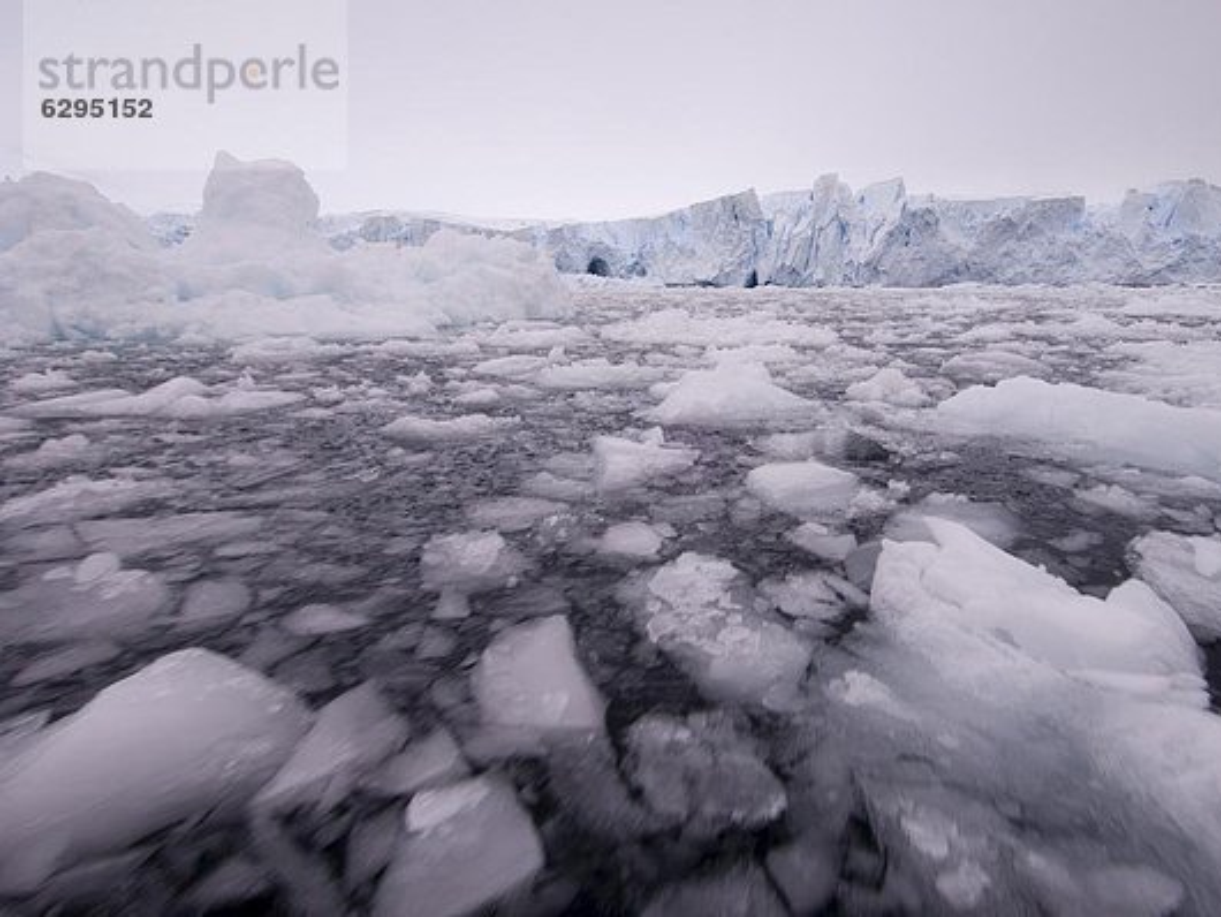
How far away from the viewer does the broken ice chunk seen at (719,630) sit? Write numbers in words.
four hundred seventy-three centimetres
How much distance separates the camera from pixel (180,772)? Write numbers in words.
three hundred eighty-one centimetres
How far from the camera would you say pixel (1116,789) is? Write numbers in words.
three hundred eighty centimetres
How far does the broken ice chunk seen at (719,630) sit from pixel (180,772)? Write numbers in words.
two hundred seventy-nine centimetres
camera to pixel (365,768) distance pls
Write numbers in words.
three hundred eighty-seven centimetres
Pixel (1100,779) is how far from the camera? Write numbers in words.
three hundred eighty-four centimetres
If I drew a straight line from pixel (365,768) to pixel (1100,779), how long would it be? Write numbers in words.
three hundred fifty-three centimetres
